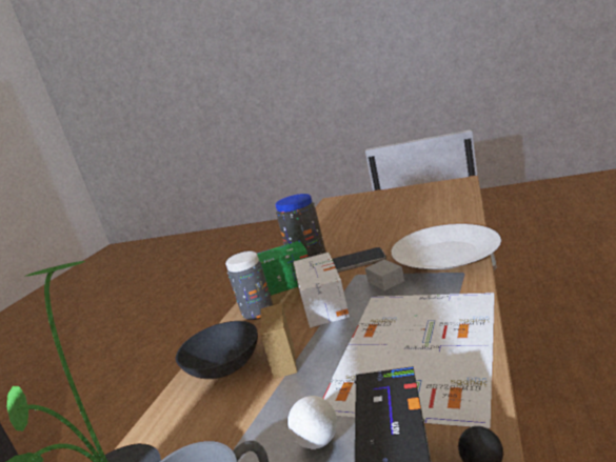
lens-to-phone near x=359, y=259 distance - 99 cm
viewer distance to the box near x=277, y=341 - 66 cm
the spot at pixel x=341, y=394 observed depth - 61 cm
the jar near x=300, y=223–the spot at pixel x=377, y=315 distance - 30 cm
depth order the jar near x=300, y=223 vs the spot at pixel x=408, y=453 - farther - the jar near x=300, y=223
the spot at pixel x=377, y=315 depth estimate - 77 cm
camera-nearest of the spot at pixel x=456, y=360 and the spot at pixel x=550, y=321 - the spot at pixel x=456, y=360
